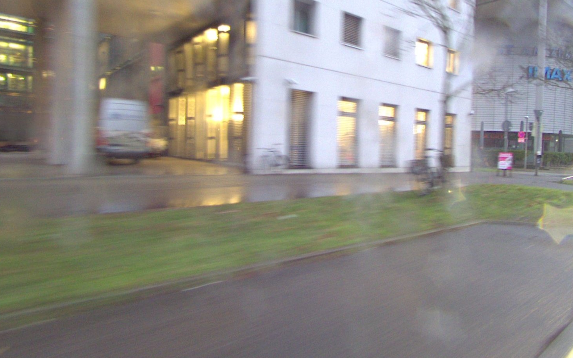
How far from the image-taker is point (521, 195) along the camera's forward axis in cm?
1024

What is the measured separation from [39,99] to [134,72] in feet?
37.5

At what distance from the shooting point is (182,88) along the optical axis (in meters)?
22.3

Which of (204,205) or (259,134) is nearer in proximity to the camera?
(204,205)

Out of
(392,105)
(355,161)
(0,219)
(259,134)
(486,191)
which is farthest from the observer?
(392,105)

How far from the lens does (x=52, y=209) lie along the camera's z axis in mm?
5949

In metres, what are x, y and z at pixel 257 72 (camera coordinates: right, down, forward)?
(-1.02, -3.66, 13.61)

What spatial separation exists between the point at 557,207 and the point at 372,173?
785 cm

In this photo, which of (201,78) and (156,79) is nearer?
(201,78)

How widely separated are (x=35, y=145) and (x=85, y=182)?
422 inches

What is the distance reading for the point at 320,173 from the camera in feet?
49.7

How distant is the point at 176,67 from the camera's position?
77.7 feet

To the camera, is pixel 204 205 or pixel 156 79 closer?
pixel 204 205

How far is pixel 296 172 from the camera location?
14682 mm

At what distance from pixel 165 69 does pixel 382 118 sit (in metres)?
14.9

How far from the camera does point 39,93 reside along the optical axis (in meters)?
20.2

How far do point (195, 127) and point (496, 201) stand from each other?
16.6 m

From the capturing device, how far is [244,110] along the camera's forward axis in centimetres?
1749

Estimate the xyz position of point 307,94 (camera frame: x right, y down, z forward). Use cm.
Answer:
(85, -331, 1562)

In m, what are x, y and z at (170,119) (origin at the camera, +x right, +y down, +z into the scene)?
(-7.47, -3.69, 24.93)

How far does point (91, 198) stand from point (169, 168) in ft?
22.9

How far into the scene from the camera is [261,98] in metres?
13.6

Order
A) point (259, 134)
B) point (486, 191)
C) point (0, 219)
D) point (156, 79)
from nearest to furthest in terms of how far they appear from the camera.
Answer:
point (0, 219) → point (486, 191) → point (259, 134) → point (156, 79)
